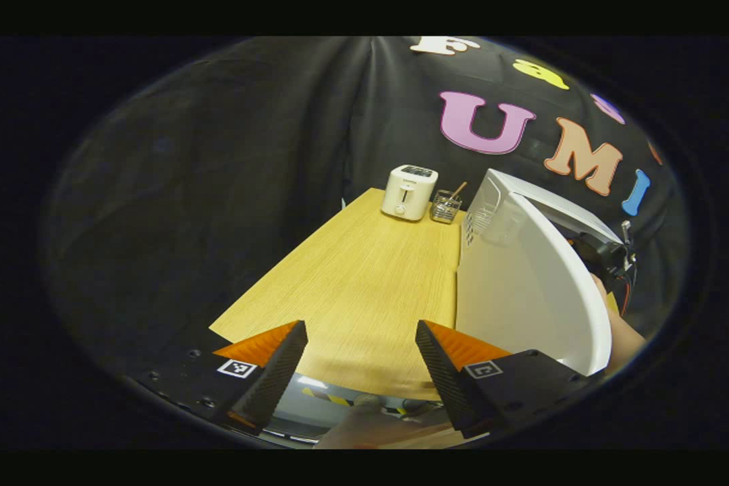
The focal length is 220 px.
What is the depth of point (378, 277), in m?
0.40
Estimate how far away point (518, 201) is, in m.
0.25
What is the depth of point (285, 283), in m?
0.34
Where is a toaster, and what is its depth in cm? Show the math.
Location: (410, 192)
Edge pixels: (386, 186), (430, 198)
Apparent span = sqrt((430 - 386)^2 + (198 - 186)^2) = 46 px
True span ≈ 12.4 cm
Depth = focal length * true span / apparent span = 220 * 12.4 / 46 = 59.3 cm
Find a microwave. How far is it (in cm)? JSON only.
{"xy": [505, 208], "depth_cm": 28.3}
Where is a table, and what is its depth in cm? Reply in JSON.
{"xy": [364, 283], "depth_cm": 37.5}
